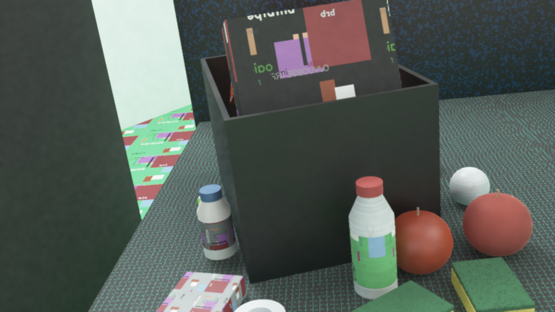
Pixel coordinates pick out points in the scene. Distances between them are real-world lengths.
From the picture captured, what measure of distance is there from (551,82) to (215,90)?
88.3 cm

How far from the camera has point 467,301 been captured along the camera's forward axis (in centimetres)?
62.8

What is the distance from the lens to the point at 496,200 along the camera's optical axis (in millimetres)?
710

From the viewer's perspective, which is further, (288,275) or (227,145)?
(288,275)

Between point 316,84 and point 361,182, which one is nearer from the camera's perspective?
point 361,182

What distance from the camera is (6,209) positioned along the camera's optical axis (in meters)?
0.92

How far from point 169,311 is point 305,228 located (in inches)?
7.56

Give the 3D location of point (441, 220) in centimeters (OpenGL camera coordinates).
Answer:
(19.8, -7.8, -70.2)

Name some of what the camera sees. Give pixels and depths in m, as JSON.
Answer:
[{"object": "box", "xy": [310, 55], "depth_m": 0.720}, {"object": "sponge", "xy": [489, 286], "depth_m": 0.630}, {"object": "bottle", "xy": [215, 223], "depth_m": 0.782}]

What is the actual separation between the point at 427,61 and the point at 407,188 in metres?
0.66

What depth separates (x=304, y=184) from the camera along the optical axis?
27.76 inches

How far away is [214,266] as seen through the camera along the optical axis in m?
0.79

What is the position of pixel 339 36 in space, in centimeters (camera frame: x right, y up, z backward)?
(7.8, 14.9, -72.5)

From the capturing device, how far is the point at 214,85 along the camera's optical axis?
2.677 feet

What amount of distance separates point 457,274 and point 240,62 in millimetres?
356

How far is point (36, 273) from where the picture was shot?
99.6 centimetres

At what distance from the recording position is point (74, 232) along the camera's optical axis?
3.767 feet

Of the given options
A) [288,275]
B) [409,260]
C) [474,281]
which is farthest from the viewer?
[288,275]
